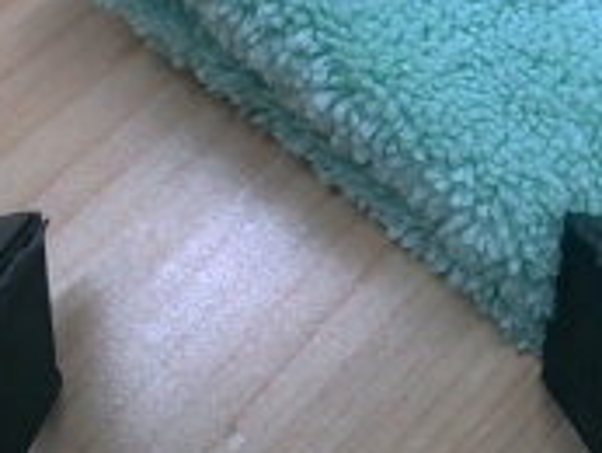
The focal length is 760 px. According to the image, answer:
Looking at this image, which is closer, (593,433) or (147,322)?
(593,433)

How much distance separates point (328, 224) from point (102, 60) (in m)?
0.046

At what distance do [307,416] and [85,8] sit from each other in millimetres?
77

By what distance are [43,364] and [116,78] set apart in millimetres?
52

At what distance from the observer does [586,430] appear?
0.290 feet

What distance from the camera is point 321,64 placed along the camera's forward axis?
91mm

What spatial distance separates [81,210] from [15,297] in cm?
3.5

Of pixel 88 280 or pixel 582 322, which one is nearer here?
pixel 582 322

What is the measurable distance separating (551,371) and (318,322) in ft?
0.104

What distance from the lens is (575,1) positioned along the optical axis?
0.101 metres

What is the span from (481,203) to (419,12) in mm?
25

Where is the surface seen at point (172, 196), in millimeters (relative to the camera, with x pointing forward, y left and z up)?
(114, 20, 4)

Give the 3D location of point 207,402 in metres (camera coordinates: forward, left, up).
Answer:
(0.103, 0.013, -0.024)

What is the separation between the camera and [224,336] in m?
0.106

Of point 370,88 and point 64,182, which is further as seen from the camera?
point 64,182

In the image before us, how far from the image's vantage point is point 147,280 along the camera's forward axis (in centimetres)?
10.9

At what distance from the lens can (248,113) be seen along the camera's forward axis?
11.9cm

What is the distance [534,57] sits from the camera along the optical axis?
9.7 cm

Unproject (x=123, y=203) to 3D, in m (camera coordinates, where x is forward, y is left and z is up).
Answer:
(0.113, 0.027, 0.003)

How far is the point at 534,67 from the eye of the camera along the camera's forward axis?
97 mm

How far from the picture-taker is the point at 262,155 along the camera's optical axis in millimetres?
118
